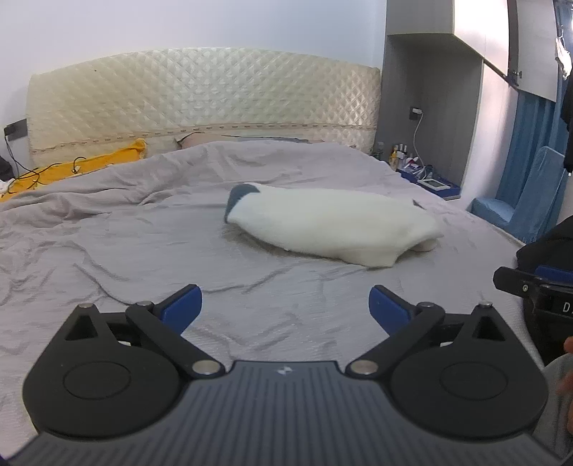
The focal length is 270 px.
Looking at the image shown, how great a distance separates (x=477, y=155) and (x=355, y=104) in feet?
2.677

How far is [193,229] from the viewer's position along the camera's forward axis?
620 millimetres

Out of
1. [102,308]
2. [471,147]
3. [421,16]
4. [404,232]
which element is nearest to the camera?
[102,308]

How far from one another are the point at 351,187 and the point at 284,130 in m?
0.493

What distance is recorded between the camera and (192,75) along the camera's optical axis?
0.983 meters

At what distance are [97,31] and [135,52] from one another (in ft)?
0.918

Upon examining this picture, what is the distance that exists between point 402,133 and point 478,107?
55.5 centimetres

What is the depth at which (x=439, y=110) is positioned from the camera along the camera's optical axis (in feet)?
4.560

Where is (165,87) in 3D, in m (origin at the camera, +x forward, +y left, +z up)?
(0.957, 0.505, 0.581)

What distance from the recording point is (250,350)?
335 millimetres

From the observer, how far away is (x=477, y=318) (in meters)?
0.072

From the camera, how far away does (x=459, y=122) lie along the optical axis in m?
1.274

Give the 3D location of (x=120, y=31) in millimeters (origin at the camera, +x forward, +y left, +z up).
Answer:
(806, 740, 872)

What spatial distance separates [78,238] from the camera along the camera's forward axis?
534mm

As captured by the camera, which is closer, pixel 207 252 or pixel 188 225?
pixel 207 252

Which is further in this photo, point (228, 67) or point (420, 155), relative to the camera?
point (420, 155)

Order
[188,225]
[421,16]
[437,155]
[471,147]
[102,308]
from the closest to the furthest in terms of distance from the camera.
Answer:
[102,308] < [188,225] < [421,16] < [471,147] < [437,155]

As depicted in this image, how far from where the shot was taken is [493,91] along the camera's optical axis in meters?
1.139

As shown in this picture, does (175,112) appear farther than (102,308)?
Yes

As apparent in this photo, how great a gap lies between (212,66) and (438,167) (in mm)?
1404

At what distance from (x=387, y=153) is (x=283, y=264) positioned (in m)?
1.320

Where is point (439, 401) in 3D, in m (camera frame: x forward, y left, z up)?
(0.043, -0.034, -0.039)

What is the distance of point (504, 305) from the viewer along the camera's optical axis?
401mm
